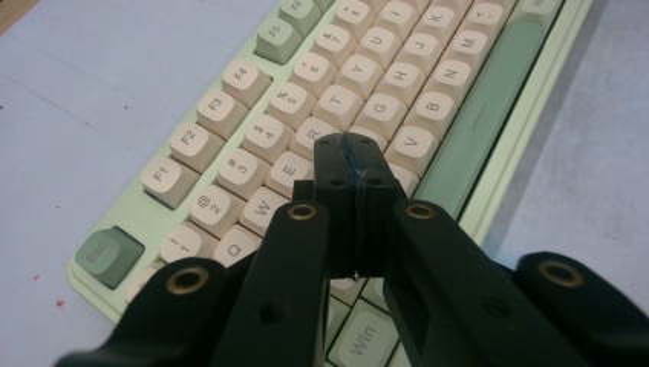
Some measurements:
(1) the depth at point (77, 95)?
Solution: 9.0 inches
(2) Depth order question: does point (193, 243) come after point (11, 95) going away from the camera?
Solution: no
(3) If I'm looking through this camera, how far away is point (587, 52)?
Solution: 6.6 inches
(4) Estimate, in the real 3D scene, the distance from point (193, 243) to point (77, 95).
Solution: 7.1 inches
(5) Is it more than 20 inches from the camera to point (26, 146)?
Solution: no
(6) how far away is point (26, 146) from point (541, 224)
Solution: 11.8 inches
